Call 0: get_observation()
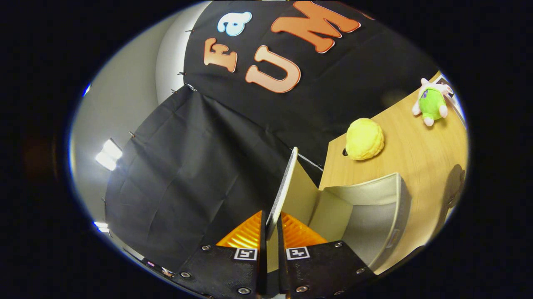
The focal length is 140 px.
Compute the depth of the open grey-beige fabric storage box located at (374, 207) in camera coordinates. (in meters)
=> approx. 0.251 metres
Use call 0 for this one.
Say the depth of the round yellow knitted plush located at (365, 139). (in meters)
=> approx. 0.355 metres
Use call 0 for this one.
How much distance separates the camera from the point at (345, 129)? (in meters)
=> approx. 0.708 metres
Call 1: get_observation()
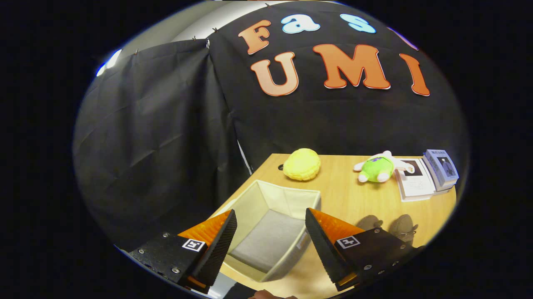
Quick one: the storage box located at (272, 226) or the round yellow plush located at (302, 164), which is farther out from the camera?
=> the round yellow plush
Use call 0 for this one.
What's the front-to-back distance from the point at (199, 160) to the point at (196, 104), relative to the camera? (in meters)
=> approx. 0.160 metres
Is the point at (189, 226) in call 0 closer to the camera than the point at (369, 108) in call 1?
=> nope
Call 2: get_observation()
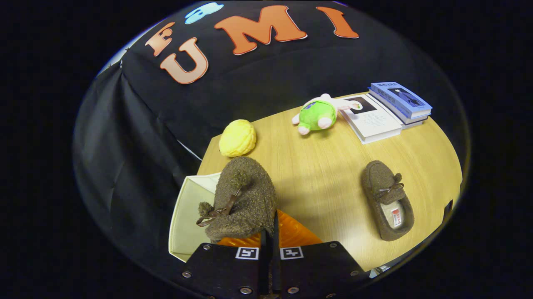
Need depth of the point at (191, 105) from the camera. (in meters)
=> approx. 0.684 metres
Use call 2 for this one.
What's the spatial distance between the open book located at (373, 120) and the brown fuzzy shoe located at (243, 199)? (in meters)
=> approx. 0.472 metres
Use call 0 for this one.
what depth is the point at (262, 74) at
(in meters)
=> approx. 0.658 metres
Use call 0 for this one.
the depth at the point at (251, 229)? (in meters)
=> approx. 0.097 metres
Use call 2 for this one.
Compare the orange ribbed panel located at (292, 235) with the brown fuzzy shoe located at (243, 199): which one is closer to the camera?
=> the orange ribbed panel
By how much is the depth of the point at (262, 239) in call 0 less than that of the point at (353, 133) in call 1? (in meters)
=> 0.546 metres
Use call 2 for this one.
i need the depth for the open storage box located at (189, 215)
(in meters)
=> approx. 0.263 metres
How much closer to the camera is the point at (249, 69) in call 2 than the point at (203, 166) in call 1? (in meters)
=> 0.329 metres
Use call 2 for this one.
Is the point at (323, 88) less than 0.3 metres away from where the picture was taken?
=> nope
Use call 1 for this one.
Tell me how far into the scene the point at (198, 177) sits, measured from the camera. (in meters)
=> approx. 0.810 metres
